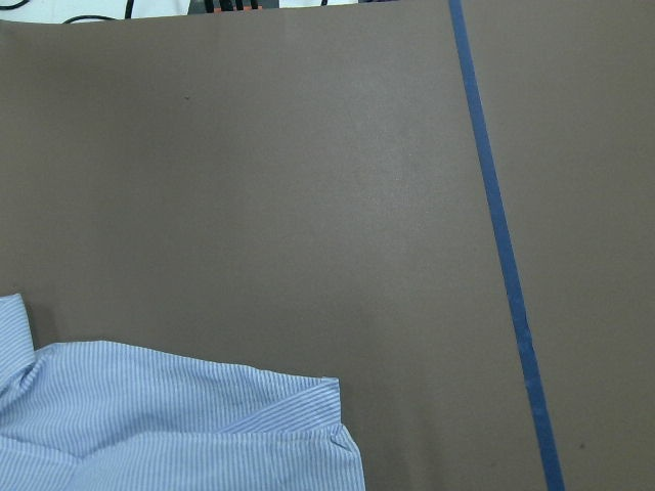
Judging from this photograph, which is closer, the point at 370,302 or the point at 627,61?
the point at 370,302

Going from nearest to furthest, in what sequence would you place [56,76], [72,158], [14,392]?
[14,392] → [72,158] → [56,76]

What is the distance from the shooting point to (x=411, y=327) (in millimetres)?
301

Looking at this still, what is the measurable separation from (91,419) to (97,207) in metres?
0.139

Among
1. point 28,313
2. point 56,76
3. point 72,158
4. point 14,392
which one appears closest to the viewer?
point 14,392

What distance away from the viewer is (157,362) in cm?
29.0

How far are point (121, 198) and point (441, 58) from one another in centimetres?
26.1

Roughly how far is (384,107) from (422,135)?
0.117 ft

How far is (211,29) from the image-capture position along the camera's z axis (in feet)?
1.237

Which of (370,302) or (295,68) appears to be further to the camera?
(295,68)

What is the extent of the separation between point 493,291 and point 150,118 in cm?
27.2

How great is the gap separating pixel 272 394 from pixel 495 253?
0.171 m

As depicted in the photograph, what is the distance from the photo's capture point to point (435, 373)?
0.957 feet

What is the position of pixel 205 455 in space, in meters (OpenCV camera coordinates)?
(-0.070, 0.120, 0.268)

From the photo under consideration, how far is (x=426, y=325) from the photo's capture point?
30.1 cm

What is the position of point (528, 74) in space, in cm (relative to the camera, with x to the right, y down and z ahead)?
(15.4, -13.1, 36.5)

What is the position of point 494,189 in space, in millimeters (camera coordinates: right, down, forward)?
(117, -38, 333)

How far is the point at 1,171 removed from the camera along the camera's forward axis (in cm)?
33.4

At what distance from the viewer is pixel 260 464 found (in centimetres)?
26.7

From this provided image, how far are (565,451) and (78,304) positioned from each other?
0.313 meters

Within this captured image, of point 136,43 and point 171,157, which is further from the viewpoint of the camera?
point 136,43

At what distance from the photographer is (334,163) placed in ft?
1.112

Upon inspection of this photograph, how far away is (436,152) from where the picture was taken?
1.123ft
